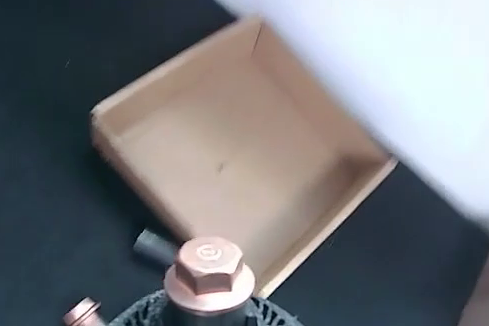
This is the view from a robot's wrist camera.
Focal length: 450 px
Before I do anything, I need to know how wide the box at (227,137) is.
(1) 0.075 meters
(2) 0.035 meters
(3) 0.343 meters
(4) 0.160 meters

4

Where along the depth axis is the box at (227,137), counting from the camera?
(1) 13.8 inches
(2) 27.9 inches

1

